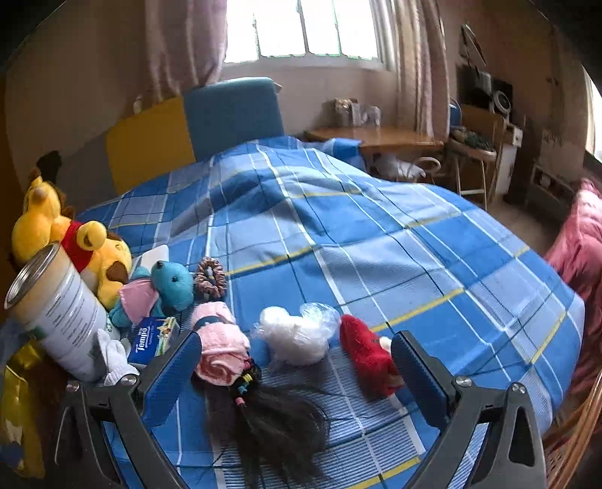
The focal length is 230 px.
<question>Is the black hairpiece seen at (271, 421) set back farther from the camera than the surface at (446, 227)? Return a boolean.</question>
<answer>False</answer>
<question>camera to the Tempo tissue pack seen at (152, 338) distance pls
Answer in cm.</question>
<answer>Approximately 23.1 centimeters.</answer>
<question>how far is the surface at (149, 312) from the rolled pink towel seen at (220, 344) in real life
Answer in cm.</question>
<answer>Approximately 16.2 centimeters.</answer>
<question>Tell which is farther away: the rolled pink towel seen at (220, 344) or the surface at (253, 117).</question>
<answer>The surface at (253, 117).</answer>
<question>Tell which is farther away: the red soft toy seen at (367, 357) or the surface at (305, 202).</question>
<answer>The surface at (305, 202).</answer>
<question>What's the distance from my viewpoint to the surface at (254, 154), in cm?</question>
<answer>Approximately 63.0 centimeters.</answer>
